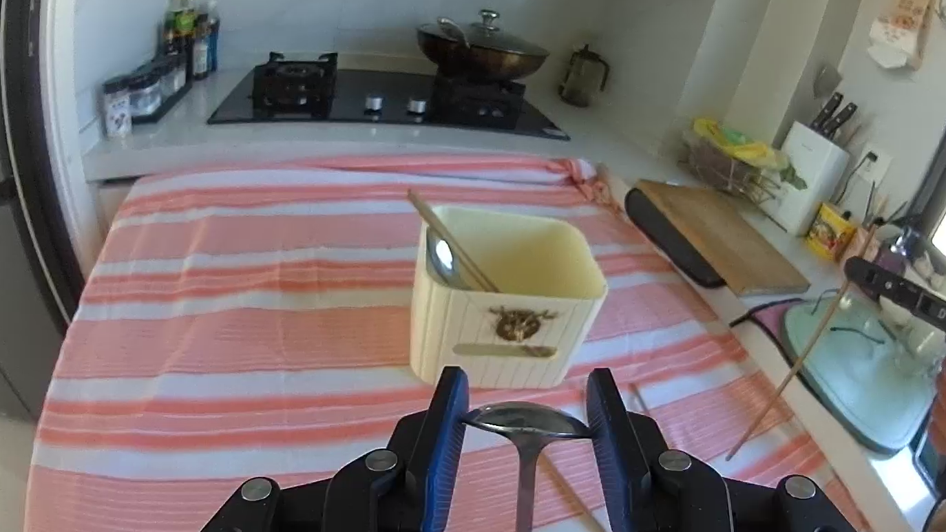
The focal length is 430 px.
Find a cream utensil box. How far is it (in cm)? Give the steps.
Position in the image: (518, 336)
Opposite edges: (413, 291), (597, 313)
Apparent span = sqrt((597 - 413)**2 + (313 - 291)**2) = 185 px
Real span ~ 15.4 cm
Depth = focal length * real span / apparent span = 430 * 15.4 / 185 = 35.8 cm
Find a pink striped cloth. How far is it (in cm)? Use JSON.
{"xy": [239, 339], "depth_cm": 34.8}
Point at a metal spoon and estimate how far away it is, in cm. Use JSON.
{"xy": [529, 426], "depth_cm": 11.8}
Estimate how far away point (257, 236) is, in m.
0.47
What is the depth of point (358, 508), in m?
0.06
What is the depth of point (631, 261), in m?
0.66
